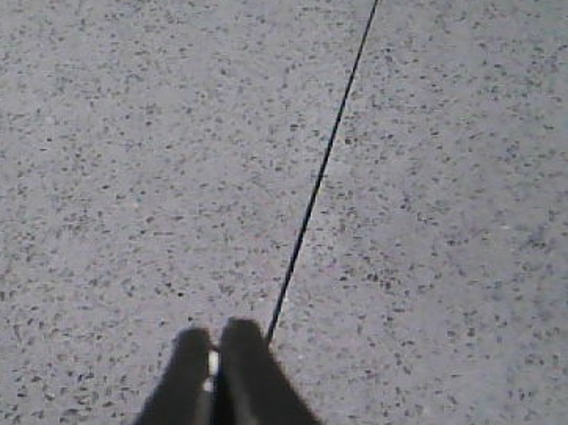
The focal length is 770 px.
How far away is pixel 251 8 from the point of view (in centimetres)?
37.7

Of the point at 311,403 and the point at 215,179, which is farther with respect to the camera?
the point at 215,179

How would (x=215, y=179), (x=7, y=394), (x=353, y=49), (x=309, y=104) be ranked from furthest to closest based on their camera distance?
(x=353, y=49) > (x=309, y=104) > (x=215, y=179) > (x=7, y=394)

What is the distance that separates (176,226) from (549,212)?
0.144 metres

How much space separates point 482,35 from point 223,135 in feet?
0.444

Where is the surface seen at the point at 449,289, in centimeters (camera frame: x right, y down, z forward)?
(5.9, 2.7, 28.8)

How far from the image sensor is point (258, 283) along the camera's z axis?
286 mm

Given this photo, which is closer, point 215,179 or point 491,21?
point 215,179

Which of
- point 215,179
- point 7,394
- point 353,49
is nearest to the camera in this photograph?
point 7,394

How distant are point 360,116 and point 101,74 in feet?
0.392

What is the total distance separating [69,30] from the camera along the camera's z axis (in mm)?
364

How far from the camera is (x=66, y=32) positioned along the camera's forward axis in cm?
36.3

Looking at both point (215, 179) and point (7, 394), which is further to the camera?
point (215, 179)

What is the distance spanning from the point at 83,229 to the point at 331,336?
0.103 meters

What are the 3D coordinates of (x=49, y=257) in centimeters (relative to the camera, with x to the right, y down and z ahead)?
(-8.9, 1.7, 28.9)

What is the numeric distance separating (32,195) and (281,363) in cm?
12.2

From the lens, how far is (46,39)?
14.18 inches

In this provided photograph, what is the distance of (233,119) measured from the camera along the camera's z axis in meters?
0.333

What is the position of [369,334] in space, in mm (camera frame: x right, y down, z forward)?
(29, 42, 276)

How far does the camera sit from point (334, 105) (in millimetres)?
340

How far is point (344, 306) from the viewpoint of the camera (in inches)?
11.11

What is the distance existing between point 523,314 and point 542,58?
13.5 cm

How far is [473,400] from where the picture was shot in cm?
26.4
